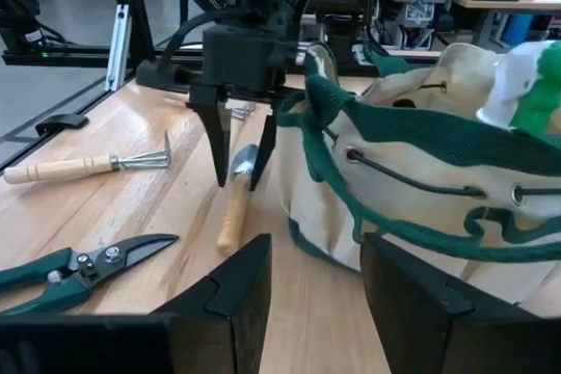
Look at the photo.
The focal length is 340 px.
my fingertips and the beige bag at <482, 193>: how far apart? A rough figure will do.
85 millimeters
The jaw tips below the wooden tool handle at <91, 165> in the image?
yes
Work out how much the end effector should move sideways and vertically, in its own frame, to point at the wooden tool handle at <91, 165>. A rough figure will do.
left by 204 millimeters, down by 41 millimeters
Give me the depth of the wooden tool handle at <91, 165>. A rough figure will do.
339 millimeters
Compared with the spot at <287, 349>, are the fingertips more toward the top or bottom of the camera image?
top
